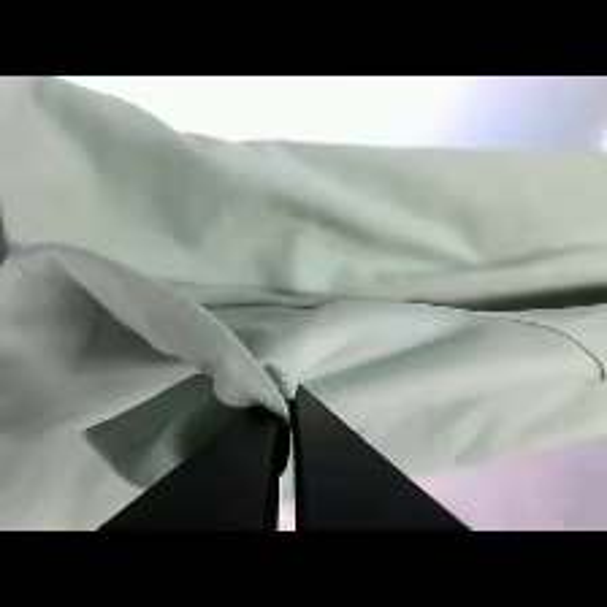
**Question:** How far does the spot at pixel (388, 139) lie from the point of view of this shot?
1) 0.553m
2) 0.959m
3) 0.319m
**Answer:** 3

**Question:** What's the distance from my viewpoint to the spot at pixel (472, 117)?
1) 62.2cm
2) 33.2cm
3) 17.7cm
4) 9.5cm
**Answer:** 2

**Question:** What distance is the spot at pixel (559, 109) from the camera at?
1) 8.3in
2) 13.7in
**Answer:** 2

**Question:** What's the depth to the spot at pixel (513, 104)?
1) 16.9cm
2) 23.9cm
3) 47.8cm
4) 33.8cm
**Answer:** 4

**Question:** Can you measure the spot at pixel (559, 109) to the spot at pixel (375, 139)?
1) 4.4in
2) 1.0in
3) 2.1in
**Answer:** 1

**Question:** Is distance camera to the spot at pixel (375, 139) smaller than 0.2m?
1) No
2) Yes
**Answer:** 1

